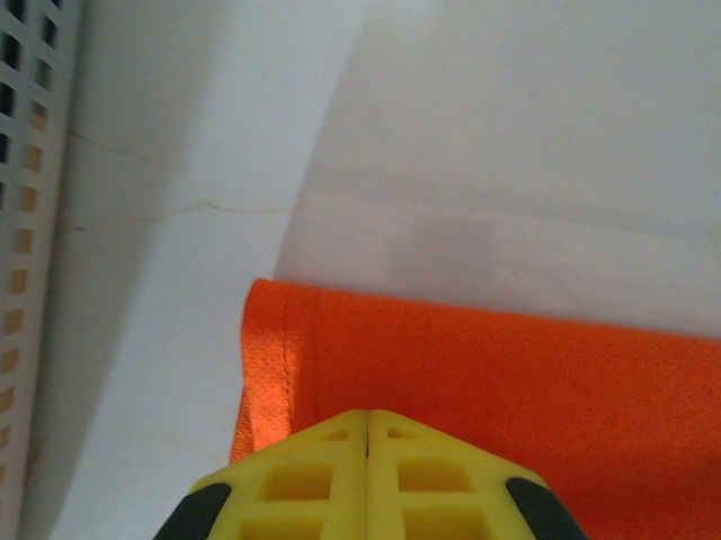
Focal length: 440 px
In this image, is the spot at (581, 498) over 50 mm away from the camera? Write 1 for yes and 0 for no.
1
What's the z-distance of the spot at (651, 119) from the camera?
roughly 106 mm
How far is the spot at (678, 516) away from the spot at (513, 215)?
roughly 81 mm
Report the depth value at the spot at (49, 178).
roughly 117 mm
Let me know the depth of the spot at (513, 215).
roughly 112 mm
